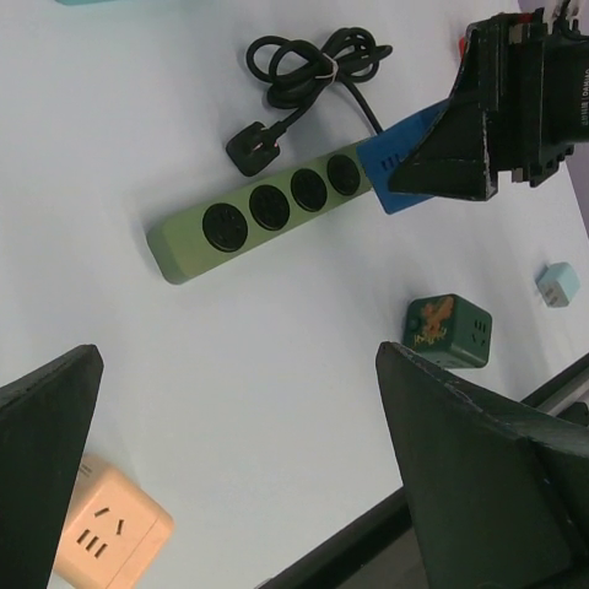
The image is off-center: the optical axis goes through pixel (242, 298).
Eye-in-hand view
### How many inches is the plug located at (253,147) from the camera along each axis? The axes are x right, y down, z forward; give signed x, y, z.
(0.3, -4.8, 15.2)

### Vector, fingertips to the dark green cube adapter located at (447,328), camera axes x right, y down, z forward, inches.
(7.4, 0.4, 11.1)

